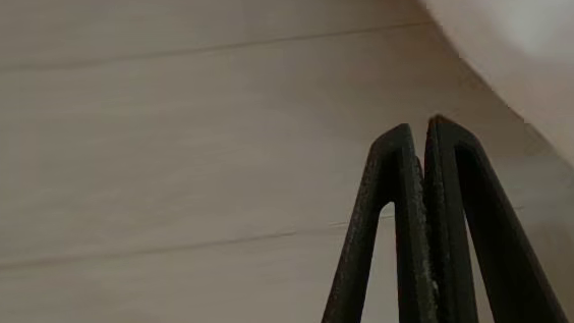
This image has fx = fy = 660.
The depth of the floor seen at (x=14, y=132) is seventy centimetres.
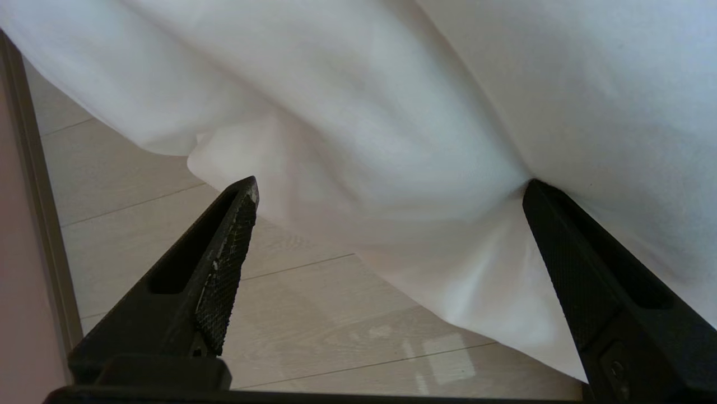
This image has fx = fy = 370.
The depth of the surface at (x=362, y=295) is sixty-three centimetres.
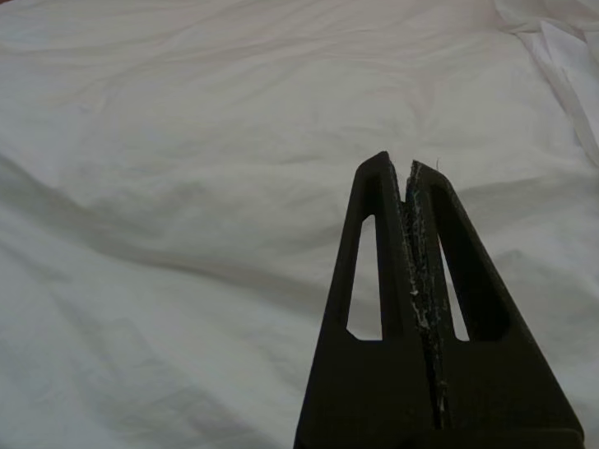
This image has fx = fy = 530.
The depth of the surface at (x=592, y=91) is thirty-eight centimetres.
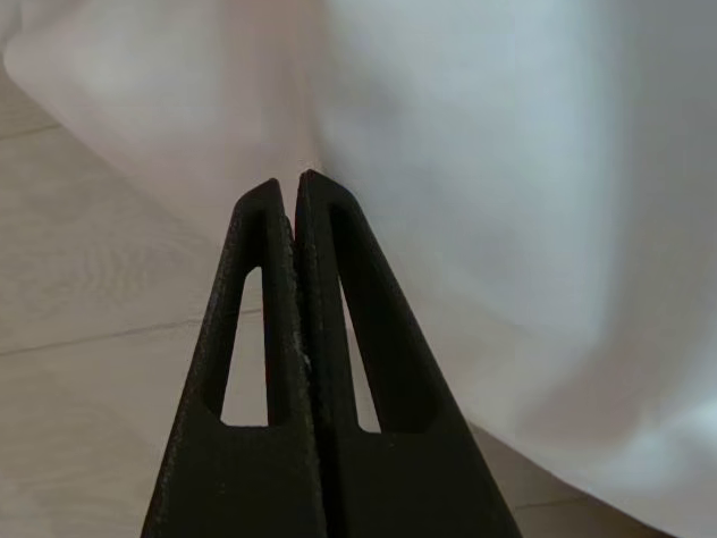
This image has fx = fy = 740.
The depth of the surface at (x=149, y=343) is sixty-three centimetres.
